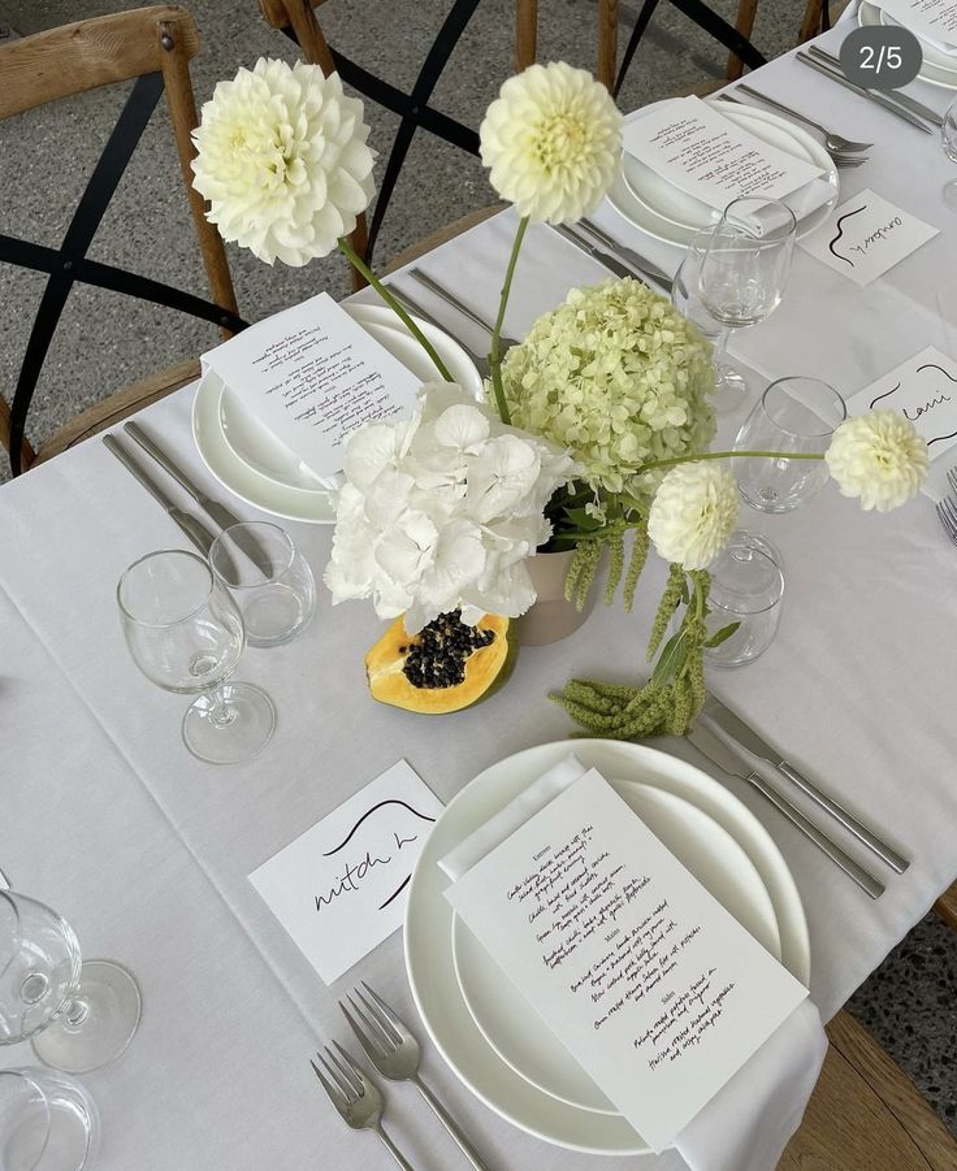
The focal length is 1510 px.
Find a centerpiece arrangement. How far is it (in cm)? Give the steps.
Location: (537, 425)
Edge pixels: (277, 61), (698, 706)
Size in the image = sqrt((698 - 277)^2 + (706 - 61)^2) = 770 px
Real size: about 44.1 cm
Distance from the camera = focal length * real size / size in the image = 1510 * 44.1 / 770 = 86.5 cm
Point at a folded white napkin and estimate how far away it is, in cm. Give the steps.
Location: (754, 1084)
Edge pixels: (509, 803), (786, 1143)
Size in the image = sqrt((786 - 509)^2 + (1143 - 803)^2) = 439 px
Real size: about 26.7 cm
Distance from the camera = focal length * real size / size in the image = 1510 * 26.7 / 439 = 91.8 cm
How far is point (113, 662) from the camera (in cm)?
109.6
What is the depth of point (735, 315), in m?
1.197
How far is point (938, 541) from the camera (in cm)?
116.7
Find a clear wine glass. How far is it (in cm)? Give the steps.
Location: (195, 653)
Edge pixels: (148, 554), (247, 759)
Size in the image = sqrt((247 - 148)^2 + (759 - 554)^2) = 228 px
Real size: about 15.7 cm
Distance from the camera = focal length * real size / size in the image = 1510 * 15.7 / 228 = 104.0 cm
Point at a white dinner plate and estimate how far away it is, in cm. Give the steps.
Location: (440, 931)
Edge pixels: (455, 1071), (681, 763)
Size in the image = sqrt((681 - 455)^2 + (1071 - 763)^2) = 382 px
Real size: about 24.5 cm
Distance from the camera = focal length * real size / size in the image = 1510 * 24.5 / 382 = 96.8 cm
